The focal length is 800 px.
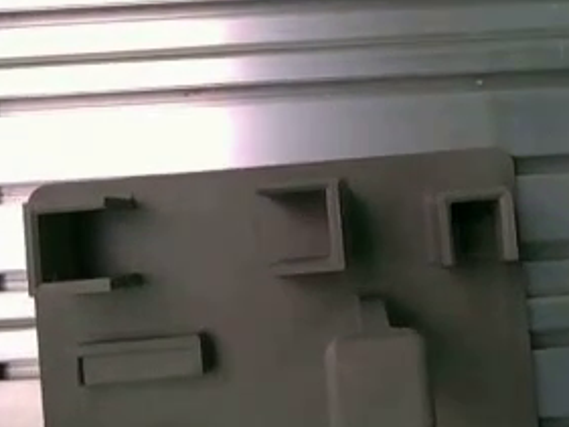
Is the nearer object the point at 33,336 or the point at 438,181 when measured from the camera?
the point at 438,181

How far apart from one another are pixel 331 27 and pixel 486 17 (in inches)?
2.84

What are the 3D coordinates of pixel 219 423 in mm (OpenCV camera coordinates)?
(-28, 93, 362)

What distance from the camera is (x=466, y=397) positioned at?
0.353 metres

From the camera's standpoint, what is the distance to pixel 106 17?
14.91 inches

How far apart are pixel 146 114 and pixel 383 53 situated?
0.112 metres

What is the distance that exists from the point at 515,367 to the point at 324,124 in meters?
0.140

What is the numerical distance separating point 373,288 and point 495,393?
0.072m

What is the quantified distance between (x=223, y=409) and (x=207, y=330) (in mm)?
36

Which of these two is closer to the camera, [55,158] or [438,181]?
[438,181]

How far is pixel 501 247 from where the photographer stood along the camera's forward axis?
32.0 centimetres

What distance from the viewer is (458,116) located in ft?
1.180

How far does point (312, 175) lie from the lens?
0.363 meters

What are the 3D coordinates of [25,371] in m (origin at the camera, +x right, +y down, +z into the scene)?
(-0.116, 0.071, 0.380)

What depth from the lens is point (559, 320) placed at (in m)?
0.354

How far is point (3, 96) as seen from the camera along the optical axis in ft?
1.257

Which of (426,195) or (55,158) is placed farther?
(55,158)

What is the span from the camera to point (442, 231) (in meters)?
0.314

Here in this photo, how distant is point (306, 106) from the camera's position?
1.205ft

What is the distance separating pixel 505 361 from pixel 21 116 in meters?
0.247

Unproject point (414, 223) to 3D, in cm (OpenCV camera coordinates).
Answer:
(5.9, 0.4, 35.6)
